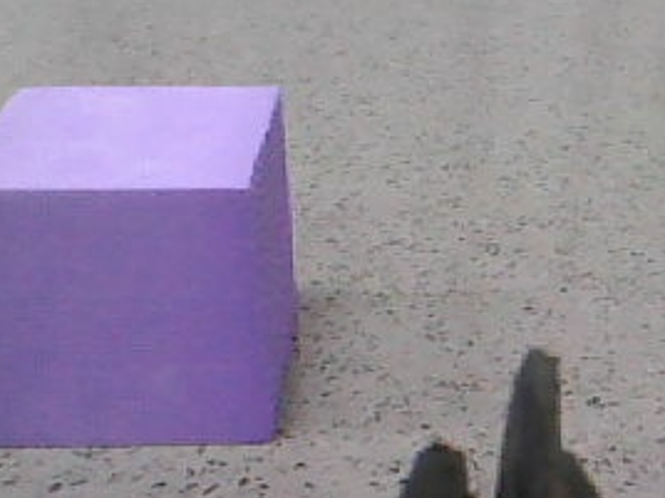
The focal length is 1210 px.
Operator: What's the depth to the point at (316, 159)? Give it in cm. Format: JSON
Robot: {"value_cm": 41.0}
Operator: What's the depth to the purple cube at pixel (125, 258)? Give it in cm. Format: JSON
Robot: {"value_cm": 24.6}
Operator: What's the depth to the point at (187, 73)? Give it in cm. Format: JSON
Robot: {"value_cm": 50.0}
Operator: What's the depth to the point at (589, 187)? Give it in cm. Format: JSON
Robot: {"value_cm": 37.9}
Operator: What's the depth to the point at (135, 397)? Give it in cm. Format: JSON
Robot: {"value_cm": 26.0}
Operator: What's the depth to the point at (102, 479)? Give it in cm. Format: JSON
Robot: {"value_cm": 25.7}
